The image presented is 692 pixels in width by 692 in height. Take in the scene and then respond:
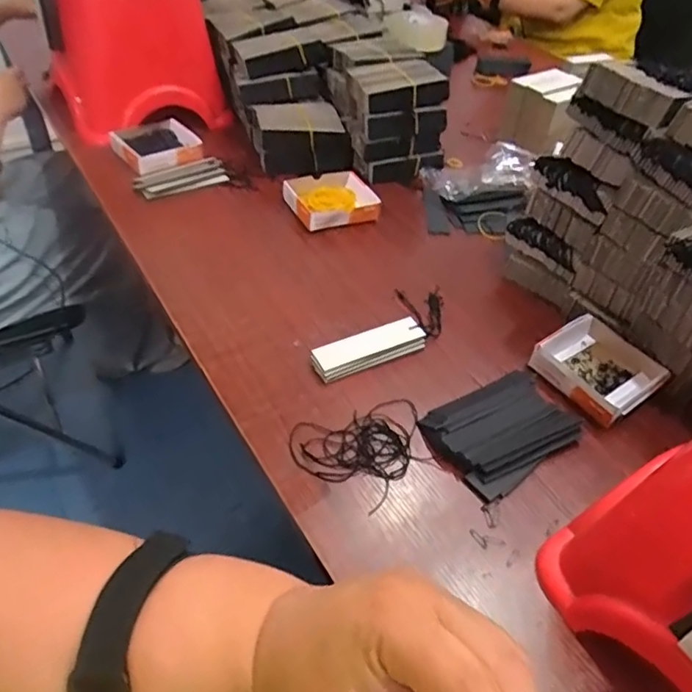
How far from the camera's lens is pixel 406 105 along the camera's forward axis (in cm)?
86.2

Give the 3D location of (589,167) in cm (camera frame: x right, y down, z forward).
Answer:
(27.6, -20.2, 65.6)

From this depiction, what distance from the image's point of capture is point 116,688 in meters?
0.252

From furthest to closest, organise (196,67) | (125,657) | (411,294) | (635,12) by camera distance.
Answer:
(635,12) → (196,67) → (411,294) → (125,657)

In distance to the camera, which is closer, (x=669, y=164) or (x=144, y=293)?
(x=669, y=164)

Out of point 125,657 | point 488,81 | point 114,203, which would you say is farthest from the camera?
point 488,81

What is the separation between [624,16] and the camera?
1.598 metres

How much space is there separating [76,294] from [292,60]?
1.908 feet

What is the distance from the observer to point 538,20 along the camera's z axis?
1.606 metres

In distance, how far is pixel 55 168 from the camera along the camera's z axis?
1.090m

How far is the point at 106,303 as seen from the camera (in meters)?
1.210

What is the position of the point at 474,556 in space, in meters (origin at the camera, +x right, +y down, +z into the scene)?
(0.107, 0.176, 0.483)

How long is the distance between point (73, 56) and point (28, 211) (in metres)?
0.286

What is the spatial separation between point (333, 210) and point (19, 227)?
0.573m

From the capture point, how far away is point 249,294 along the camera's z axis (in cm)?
71.4

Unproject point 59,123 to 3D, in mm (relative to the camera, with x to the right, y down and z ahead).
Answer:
(-533, -414, 1077)

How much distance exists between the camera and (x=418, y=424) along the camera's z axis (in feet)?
1.891

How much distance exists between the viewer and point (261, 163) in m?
0.931

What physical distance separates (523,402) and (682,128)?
0.312 metres

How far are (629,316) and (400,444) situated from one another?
1.028 ft

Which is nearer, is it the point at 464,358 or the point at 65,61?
the point at 464,358

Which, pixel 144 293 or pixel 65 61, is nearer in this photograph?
pixel 65 61

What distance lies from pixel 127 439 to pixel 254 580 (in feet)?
3.926
